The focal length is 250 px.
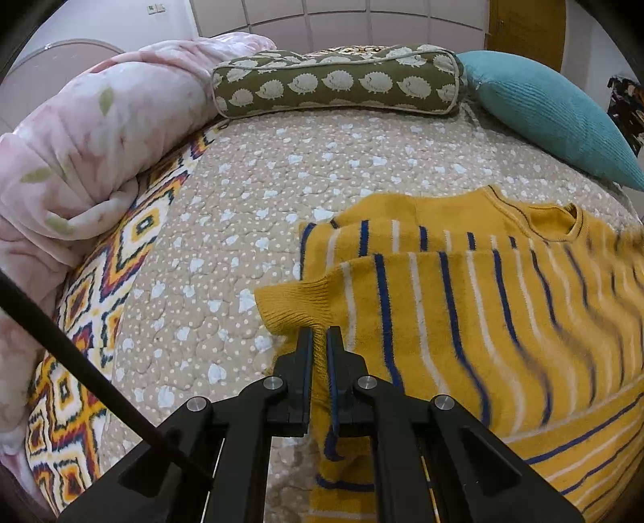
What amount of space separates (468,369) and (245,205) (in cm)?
22.9

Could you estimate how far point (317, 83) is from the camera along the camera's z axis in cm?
27.9

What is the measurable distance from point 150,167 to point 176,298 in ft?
1.085

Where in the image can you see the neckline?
(552,219)

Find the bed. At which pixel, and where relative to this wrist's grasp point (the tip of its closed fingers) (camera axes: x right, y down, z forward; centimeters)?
(249,193), offset (-7.3, -11.4, 11.1)

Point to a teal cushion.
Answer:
(552, 109)

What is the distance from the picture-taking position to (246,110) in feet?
1.096

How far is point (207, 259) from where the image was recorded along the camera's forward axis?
0.199m

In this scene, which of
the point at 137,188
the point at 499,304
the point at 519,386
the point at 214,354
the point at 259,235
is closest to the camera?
the point at 519,386

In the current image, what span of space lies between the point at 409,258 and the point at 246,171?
0.214 meters

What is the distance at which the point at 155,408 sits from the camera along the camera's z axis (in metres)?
0.131

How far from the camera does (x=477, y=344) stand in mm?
118

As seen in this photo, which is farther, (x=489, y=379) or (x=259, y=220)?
(x=259, y=220)

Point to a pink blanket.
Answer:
(91,149)

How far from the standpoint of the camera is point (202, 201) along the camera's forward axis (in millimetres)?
248

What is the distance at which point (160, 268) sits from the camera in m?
0.200

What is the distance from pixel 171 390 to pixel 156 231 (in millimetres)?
185

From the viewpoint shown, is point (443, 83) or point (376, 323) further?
point (443, 83)

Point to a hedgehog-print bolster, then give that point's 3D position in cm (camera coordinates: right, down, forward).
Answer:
[337,82], at (2.4, -26.2, 27.2)

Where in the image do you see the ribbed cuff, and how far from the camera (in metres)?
(290, 306), 0.131 metres

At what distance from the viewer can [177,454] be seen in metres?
0.040

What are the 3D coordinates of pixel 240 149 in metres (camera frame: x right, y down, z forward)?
(-0.109, -0.167, 0.299)

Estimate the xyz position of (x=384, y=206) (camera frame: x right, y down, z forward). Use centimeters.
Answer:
(4.7, -4.7, 17.3)
